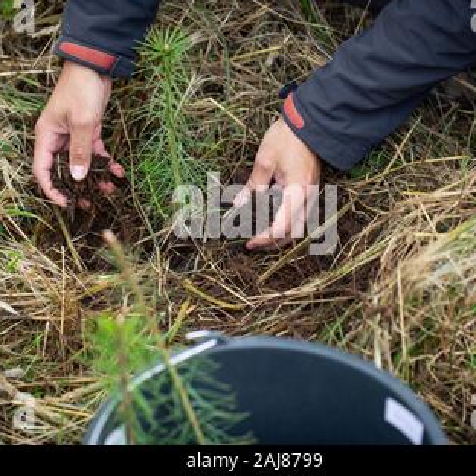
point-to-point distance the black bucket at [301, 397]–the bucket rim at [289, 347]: 6 centimeters.
